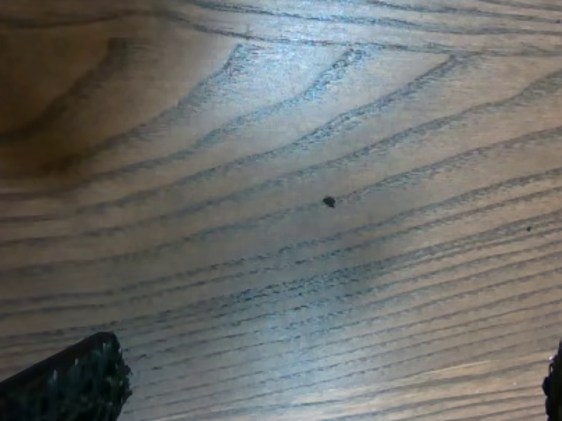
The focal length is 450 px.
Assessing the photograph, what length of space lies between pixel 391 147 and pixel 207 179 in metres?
0.057

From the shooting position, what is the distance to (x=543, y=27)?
134 millimetres

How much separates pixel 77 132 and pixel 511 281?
154 mm

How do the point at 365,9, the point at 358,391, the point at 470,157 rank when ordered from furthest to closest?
the point at 358,391 > the point at 470,157 > the point at 365,9

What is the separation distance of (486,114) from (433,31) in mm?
33

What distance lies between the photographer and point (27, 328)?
14.0 cm

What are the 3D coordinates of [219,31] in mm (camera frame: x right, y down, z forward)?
(-16, -47, 121)

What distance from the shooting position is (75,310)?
0.460 feet

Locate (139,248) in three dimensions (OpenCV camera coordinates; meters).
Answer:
(-0.040, 0.011, 0.137)

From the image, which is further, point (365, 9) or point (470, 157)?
point (470, 157)

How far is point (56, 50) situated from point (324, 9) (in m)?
0.069

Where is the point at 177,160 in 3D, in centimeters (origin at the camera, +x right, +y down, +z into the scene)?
(-2.8, -1.4, 13.1)

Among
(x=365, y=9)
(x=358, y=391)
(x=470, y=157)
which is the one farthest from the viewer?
(x=358, y=391)

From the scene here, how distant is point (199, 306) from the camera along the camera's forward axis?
146mm

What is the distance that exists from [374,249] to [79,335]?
93mm

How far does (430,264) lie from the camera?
0.156 metres

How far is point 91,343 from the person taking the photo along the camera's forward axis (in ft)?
0.304

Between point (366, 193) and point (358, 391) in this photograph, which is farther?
point (358, 391)

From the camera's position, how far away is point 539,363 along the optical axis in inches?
7.16

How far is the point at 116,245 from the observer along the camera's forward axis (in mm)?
136

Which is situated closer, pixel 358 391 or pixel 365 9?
pixel 365 9

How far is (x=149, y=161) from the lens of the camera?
130mm
